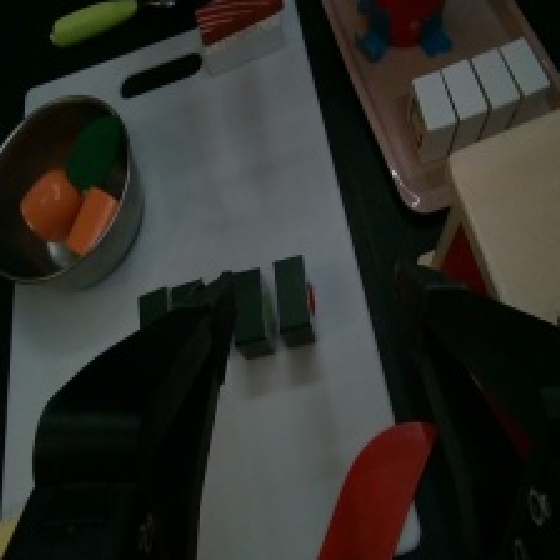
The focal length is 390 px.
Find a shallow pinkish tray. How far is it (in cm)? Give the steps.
Pixel: (481, 13)
Opposite edges: (361, 101), (518, 8)
Apparent size = sqrt((518 - 361)**2 + (101 - 8)**2) = 182 px
Real size ~ 15.1 cm
Distance from the camera = focal length * real size / apparent size = 390 * 15.1 / 182 = 32.4 cm
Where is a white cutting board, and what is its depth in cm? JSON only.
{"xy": [238, 171], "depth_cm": 33.8}
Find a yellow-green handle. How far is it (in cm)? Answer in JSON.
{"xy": [86, 23], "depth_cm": 40.8}
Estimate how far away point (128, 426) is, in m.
0.07
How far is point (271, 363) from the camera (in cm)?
27.8
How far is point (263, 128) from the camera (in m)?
0.35
